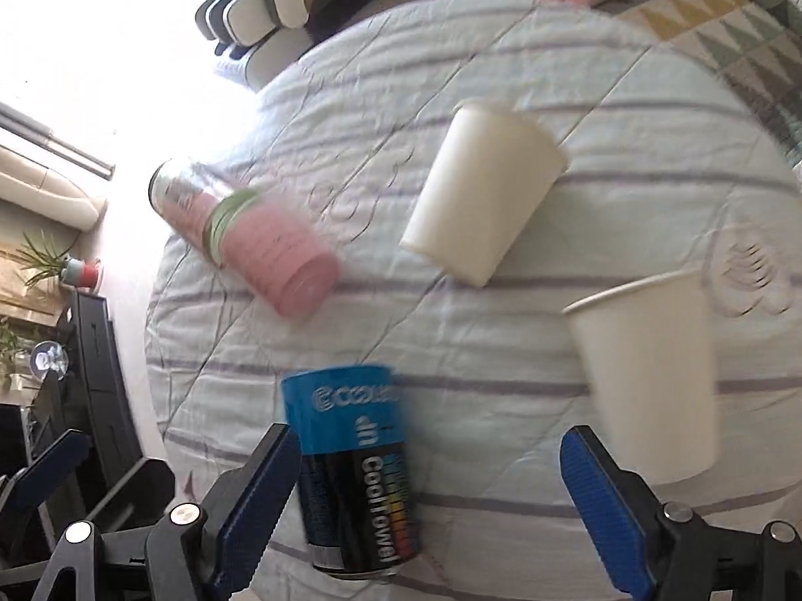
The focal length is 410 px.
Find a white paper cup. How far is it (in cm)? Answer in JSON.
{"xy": [496, 165], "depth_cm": 19.4}
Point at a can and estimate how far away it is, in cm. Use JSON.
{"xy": [356, 504], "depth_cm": 18.5}
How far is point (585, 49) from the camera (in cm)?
24.7
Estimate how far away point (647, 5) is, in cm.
57.8
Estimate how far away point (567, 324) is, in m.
0.221
